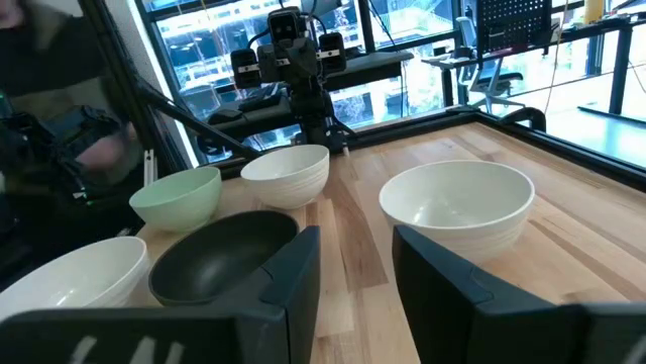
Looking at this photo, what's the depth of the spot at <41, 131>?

The spot at <41, 131> sits about 28.2 in away.

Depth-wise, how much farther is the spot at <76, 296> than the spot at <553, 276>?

The spot at <76, 296> sits 3.2 in further back.

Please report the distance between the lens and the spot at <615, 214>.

14.2 in or so.

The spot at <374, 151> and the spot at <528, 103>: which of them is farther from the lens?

Farther: the spot at <528, 103>

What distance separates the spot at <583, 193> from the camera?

The spot at <583, 193> sits about 16.1 in away.

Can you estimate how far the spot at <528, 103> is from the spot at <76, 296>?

roughly 155.7 in

